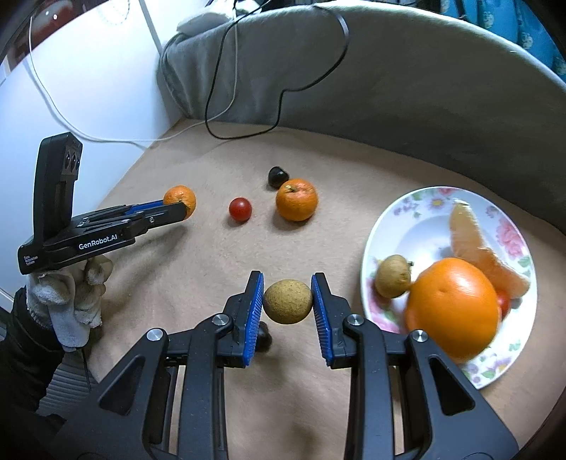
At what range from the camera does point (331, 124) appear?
0.277 meters

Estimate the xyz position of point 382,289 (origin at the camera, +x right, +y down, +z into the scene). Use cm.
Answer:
(6.4, 4.3, 12.8)

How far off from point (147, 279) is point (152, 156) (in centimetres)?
28.4

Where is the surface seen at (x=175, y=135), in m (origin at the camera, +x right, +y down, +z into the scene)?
(-0.236, -0.192, 0.402)

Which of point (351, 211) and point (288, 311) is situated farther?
point (351, 211)

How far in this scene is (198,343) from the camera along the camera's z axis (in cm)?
6.2

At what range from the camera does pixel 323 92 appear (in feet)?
0.796

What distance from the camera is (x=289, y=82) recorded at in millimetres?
255

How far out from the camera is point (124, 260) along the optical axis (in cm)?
22.9

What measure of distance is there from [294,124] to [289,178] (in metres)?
0.117

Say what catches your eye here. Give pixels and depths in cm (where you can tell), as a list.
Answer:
- round tan fruit [287,302]: 10.6 cm
- plate [425,219]: 17.0 cm
- brown fruit [393,276]: 12.4 cm
- peeled segment [478,244]
- dark fruit [264,340]: 14.3 cm

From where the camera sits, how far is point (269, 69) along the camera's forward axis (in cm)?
25.1

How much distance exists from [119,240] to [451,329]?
22.6cm

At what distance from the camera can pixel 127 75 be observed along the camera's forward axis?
10.72 inches

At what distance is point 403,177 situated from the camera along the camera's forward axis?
0.734ft

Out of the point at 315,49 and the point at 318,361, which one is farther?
the point at 315,49

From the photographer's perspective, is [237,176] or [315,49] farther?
[237,176]

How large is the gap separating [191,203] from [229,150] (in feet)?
0.468
